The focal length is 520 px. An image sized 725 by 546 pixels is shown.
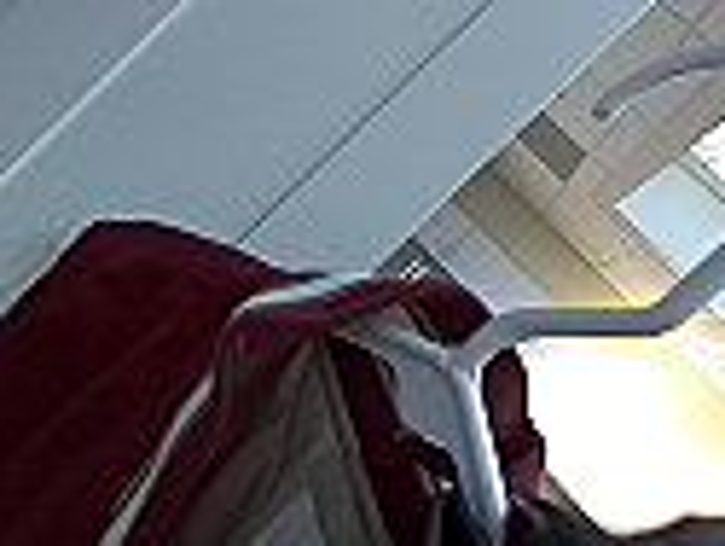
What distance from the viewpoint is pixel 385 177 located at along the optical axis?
0.431 meters

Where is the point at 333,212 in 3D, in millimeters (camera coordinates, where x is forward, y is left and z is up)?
(431, 24, 50)

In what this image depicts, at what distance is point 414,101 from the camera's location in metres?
0.433

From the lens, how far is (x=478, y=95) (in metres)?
0.432

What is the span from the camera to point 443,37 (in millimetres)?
438

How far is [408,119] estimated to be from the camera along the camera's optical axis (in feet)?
1.419

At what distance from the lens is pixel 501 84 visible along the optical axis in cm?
43.2

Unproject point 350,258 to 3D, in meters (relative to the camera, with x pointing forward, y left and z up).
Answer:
(0.426, 0.009, 0.012)

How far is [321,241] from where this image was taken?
1.407ft

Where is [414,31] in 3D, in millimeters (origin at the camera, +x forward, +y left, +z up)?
(441, -44, 202)

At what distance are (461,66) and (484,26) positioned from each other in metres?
0.040

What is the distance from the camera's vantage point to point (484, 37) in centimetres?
43.4

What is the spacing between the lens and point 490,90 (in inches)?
17.00

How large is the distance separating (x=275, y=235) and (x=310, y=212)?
0.113 feet
